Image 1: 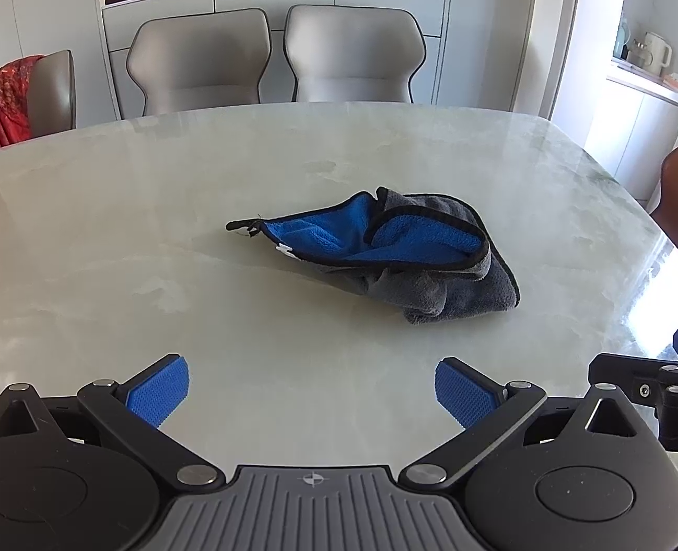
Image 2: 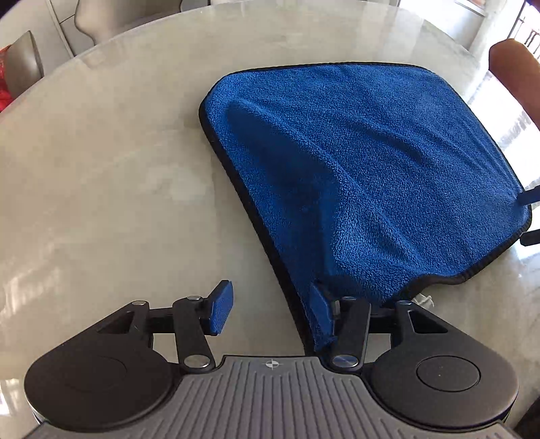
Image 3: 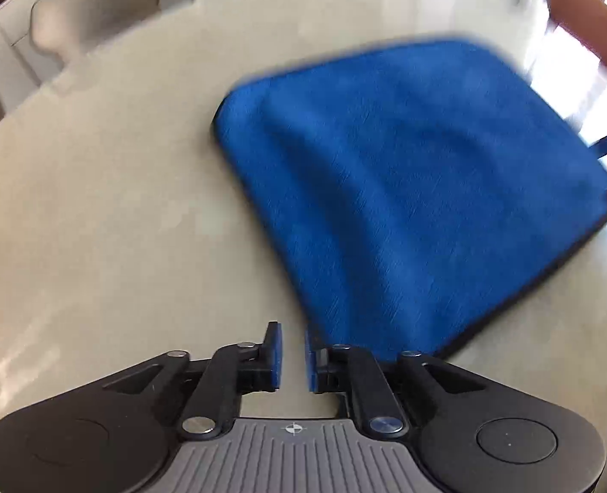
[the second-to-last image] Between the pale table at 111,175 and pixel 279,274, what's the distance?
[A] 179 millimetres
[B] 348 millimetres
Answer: [A] 179 millimetres
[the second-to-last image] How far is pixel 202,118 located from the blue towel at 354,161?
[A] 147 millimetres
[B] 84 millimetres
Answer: [A] 147 millimetres
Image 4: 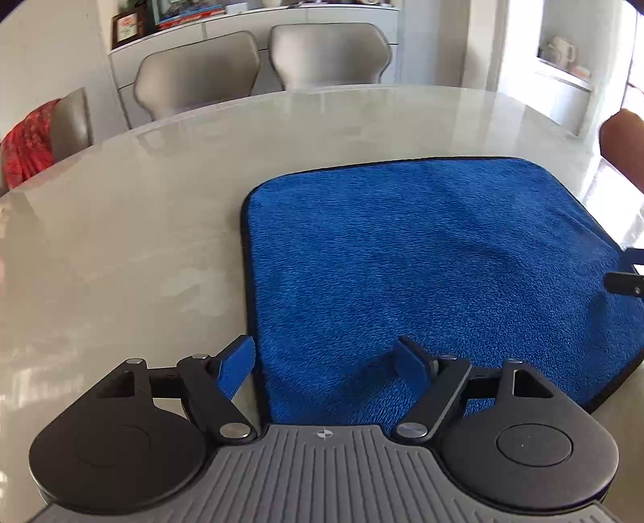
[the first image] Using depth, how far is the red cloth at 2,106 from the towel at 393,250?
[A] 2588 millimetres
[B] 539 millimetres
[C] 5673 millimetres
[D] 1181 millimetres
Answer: [D] 1181 millimetres
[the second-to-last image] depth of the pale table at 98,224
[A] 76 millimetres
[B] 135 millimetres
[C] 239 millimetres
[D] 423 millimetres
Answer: [C] 239 millimetres
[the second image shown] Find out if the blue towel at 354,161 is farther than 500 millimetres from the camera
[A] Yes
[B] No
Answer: [B] No
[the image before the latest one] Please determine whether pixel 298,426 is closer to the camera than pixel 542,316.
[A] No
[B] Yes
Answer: [B] Yes
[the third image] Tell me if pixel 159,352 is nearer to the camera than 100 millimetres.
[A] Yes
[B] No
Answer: [B] No
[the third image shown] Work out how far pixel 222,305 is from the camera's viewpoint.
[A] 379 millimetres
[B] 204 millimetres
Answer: [B] 204 millimetres
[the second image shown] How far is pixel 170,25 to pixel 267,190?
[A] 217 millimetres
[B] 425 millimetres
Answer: [B] 425 millimetres
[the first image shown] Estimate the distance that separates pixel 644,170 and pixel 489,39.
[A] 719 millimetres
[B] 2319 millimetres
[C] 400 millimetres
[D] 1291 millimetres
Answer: [D] 1291 millimetres
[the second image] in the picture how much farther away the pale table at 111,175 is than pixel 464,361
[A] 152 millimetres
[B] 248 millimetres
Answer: [A] 152 millimetres
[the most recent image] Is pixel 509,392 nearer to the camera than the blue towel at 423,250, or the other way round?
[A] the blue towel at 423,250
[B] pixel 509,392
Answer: [B] pixel 509,392
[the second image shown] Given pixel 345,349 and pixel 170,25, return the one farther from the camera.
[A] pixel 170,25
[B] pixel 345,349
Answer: [A] pixel 170,25
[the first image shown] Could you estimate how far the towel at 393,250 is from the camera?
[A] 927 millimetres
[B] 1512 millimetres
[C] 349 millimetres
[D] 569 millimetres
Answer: [C] 349 millimetres
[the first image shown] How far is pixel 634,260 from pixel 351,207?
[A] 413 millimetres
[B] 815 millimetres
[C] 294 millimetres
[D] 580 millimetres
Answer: [A] 413 millimetres
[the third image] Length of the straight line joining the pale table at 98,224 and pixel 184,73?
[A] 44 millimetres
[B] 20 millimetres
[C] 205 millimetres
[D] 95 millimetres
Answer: [C] 205 millimetres
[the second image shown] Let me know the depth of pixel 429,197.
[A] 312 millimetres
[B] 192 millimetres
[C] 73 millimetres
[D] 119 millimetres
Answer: [B] 192 millimetres
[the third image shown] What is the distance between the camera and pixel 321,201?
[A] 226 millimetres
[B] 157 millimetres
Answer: [A] 226 millimetres
